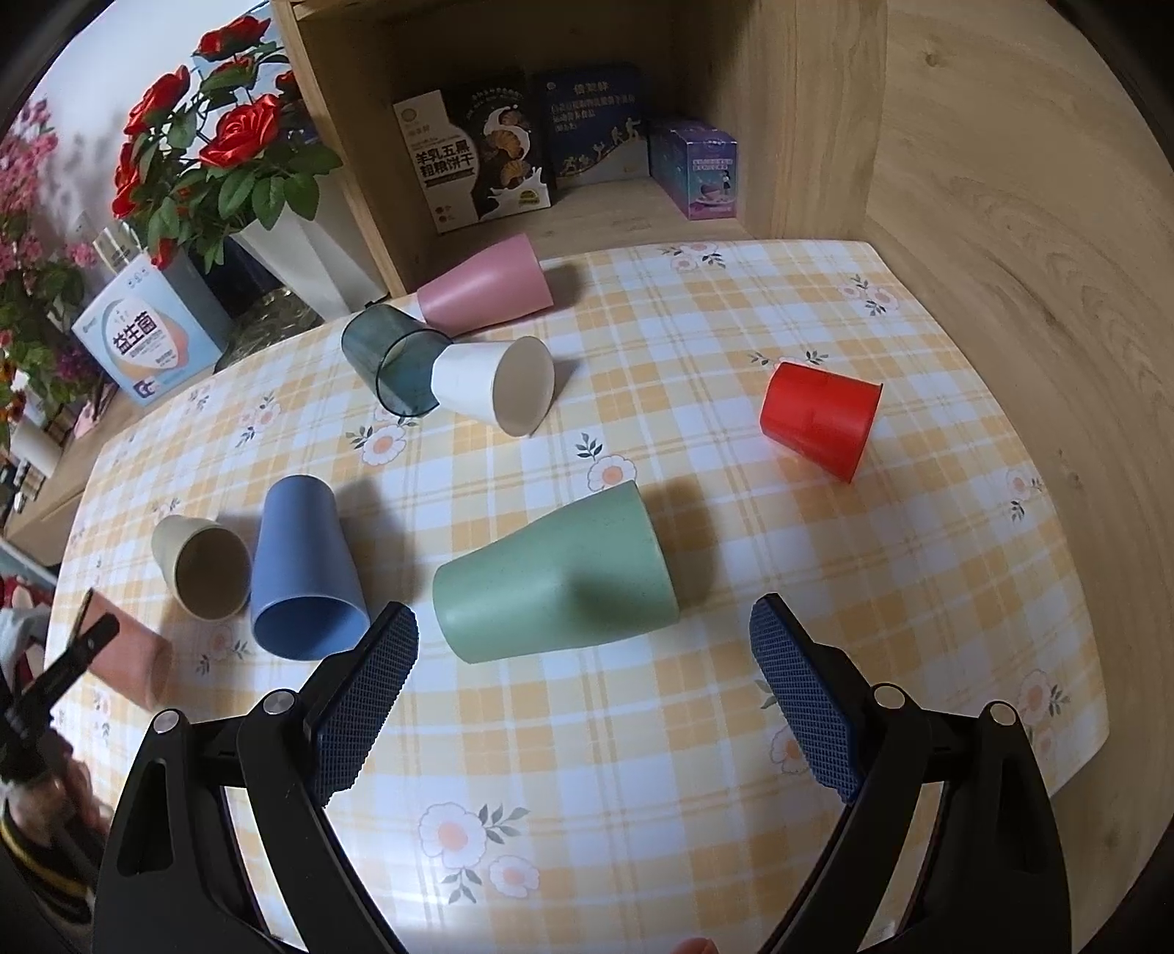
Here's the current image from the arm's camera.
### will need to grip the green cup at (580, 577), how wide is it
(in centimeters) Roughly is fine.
Approx. 6 cm.

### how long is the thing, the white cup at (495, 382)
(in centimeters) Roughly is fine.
Approx. 8 cm.

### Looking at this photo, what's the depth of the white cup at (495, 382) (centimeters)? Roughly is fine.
Approx. 26 cm.

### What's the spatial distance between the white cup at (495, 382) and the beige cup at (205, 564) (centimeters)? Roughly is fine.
Approx. 27 cm.

